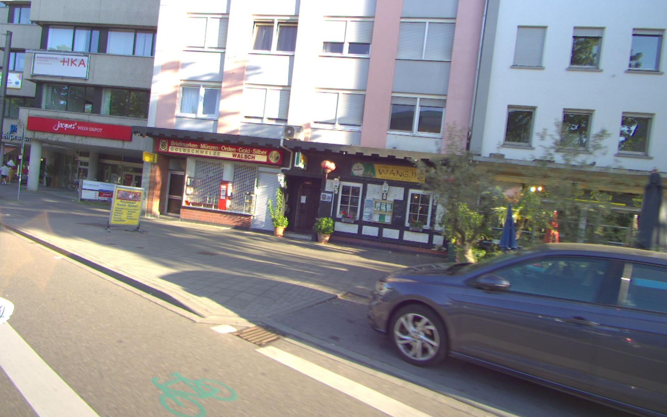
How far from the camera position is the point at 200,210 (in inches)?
613

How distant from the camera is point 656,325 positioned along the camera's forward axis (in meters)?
2.65

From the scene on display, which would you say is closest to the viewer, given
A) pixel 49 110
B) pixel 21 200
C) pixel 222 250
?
pixel 222 250

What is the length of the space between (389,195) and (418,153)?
217 cm

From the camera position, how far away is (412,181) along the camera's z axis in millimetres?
13802

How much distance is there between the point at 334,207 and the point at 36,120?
23109mm

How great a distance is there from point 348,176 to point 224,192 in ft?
18.7

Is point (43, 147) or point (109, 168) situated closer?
point (43, 147)

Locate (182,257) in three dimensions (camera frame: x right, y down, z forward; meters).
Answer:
(-3.70, 0.93, 8.31)

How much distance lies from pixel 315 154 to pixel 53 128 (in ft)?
67.2

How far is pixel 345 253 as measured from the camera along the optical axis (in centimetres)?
1191

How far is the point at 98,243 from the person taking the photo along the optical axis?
8618mm

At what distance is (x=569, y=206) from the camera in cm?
511

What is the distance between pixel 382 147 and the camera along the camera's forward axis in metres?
14.0

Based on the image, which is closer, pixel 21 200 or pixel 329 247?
pixel 329 247

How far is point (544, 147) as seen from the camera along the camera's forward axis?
199 inches

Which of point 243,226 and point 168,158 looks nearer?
point 243,226

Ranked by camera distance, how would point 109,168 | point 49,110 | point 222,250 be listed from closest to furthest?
point 222,250 < point 49,110 < point 109,168

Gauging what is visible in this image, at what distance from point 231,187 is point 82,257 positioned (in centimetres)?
926

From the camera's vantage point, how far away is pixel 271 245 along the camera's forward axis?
468 inches

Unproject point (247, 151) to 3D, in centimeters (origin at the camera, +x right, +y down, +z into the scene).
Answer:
(-382, -277, 1496)

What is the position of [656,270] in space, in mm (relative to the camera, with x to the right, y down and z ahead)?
(2635, 418, 2814)

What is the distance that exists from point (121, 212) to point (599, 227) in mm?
12172
